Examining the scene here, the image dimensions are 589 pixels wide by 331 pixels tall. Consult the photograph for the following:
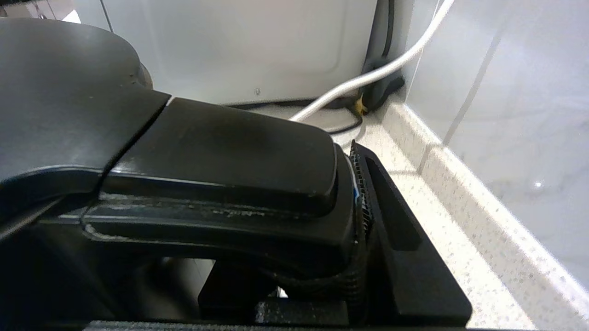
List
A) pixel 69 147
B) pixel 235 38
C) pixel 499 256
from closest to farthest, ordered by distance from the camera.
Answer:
1. pixel 69 147
2. pixel 499 256
3. pixel 235 38

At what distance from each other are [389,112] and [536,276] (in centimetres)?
25.0

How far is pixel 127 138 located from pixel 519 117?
0.951 feet

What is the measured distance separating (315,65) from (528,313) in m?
0.340

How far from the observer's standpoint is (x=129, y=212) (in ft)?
0.184

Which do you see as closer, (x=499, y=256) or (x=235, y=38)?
(x=499, y=256)

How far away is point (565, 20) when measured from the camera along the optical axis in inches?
8.16

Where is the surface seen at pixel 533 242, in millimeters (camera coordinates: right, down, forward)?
(193, 60, 239)

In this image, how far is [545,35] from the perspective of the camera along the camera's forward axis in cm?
22.1

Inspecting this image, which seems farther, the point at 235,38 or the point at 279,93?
the point at 279,93

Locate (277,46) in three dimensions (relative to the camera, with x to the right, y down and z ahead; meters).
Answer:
(-0.023, -0.151, 0.365)

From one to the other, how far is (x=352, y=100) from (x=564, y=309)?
0.329 m

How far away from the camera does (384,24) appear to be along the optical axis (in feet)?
1.250

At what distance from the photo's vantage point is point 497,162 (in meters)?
0.270

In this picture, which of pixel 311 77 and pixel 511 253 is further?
pixel 311 77

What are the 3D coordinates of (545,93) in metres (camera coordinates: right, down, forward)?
(0.190, -0.058, 0.223)

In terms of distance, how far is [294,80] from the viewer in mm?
403

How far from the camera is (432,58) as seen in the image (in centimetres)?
33.5

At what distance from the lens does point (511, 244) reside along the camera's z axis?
0.246m

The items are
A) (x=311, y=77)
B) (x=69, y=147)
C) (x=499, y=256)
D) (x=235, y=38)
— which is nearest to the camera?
(x=69, y=147)

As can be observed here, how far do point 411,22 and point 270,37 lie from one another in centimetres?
17.3

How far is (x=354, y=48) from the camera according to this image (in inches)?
15.39

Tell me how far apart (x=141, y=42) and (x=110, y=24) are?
1.24 inches
